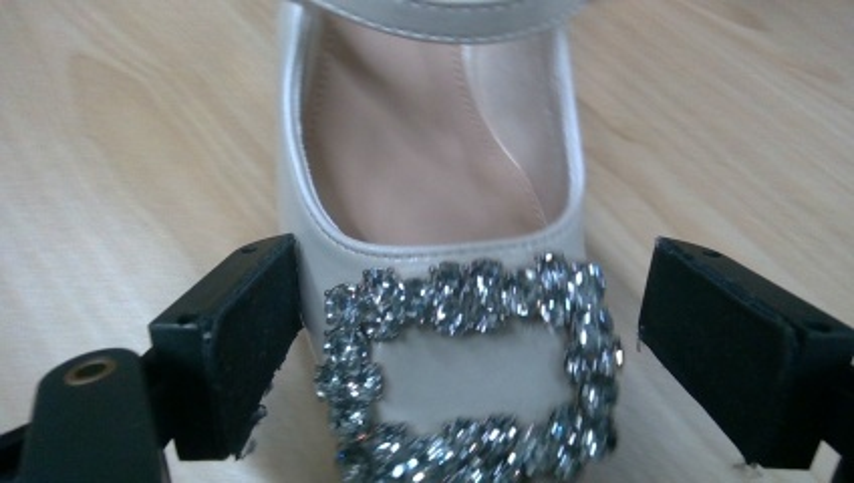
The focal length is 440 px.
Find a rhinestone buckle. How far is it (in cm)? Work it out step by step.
Location: (472, 296)
Edge pixels: (316, 375), (620, 365)
Apparent size = √((620 − 316)² + (375 − 365)²) = 304 px
Real size ≈ 6.4 cm
Distance from the camera = focal length × real size / apparent size = 440 × 6.4 / 304 = 9.3 cm
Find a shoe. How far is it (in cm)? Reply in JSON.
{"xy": [458, 318], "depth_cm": 9.0}
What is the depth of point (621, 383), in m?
0.124
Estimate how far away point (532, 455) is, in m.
0.086
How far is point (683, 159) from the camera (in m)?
0.156
